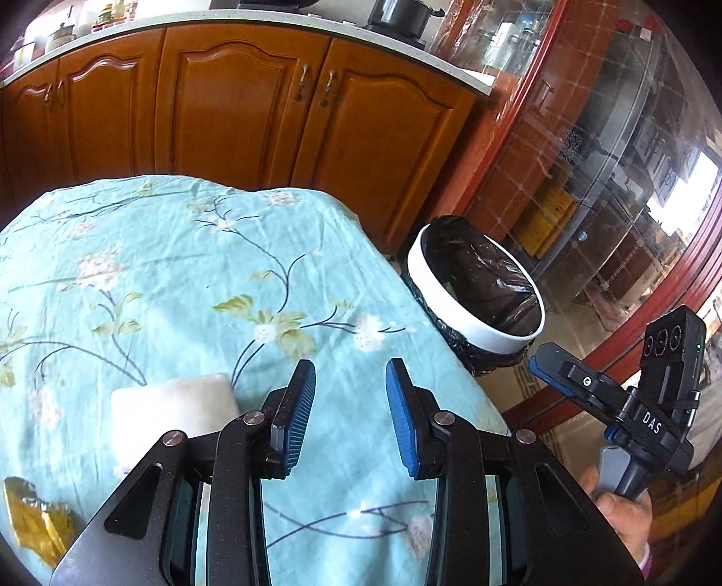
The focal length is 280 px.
[request] How far does the surface at (354, 195) lie from the point of view of this shot (inches)?
[reply] around 33.4 inches
[request] Could you check if the surface at (244, 486) is closer to the camera than 0.9 inches?
[reply] no
[request] Between the surface at (351, 418) and the surface at (306, 130), which is further from where the shot was taken?
[reply] the surface at (306, 130)
[request] What's nearer the camera in this picture, the surface at (530, 460) or the surface at (329, 232)?
[reply] the surface at (530, 460)
[request] Is the surface at (225, 472) in excess of 1 inch from the lens?
[reply] yes
[request] what's the real distance the surface at (329, 232) to the surface at (354, 195)
Use inches.
[reply] around 23.1 inches
